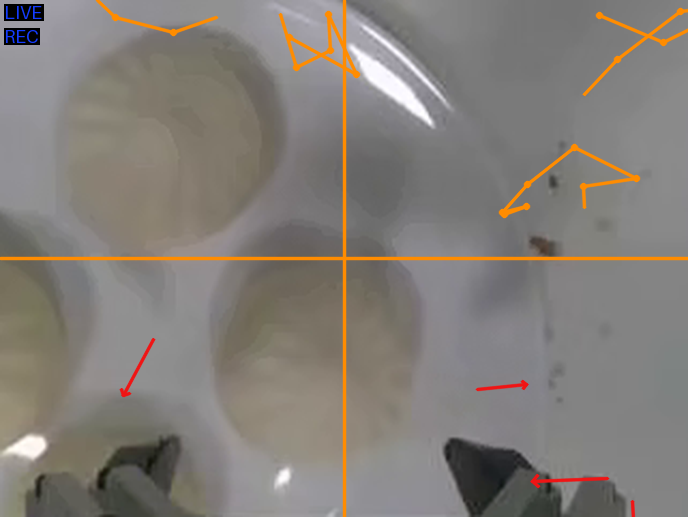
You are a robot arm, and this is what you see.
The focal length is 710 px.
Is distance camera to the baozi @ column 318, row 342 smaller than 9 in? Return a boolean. false
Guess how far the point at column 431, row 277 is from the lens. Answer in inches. 11.9 in
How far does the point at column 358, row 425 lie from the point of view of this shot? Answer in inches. 11.6 in
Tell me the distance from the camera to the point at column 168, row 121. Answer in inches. 11.0 in
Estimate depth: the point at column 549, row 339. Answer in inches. 12.5 in
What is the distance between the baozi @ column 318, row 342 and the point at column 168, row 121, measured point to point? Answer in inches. 4.2 in
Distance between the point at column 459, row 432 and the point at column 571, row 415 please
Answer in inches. 2.1 in
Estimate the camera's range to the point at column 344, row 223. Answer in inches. 11.7 in
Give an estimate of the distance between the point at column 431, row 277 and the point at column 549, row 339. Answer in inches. 2.4 in
